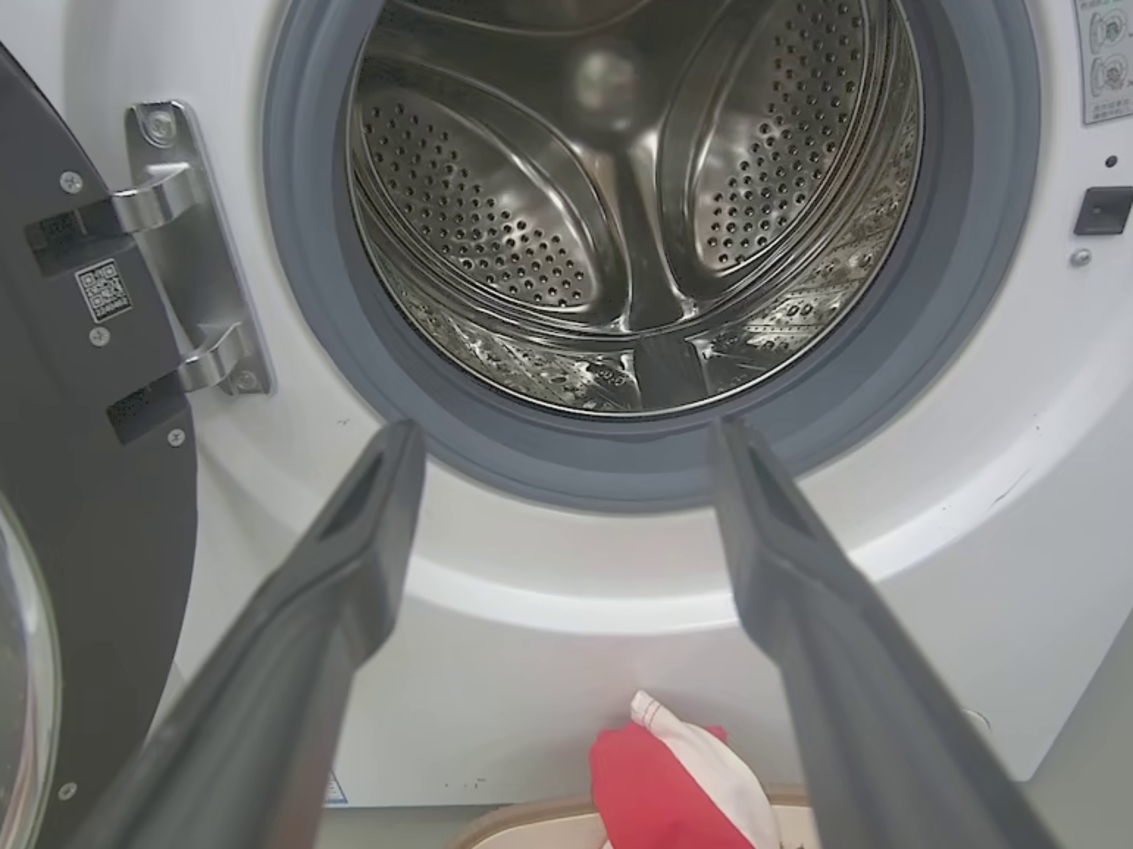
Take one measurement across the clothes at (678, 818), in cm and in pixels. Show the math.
Physical size ≈ 10.6 cm
Opposite edges: (601, 818), (776, 818)
Size in pixels = 776 - 601 = 175 px
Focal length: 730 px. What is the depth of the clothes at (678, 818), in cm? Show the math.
Distance from the camera = focal length × physical size / size in pixels = 730 × 10.6 / 175 = 44.2 cm
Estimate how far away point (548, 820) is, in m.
0.440
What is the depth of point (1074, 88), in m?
0.293
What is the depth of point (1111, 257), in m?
0.332
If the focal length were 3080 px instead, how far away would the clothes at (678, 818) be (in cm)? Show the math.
Distance from the camera = focal length × physical size / size in pixels = 3080 × 10.6 / 175 = 186.6 cm
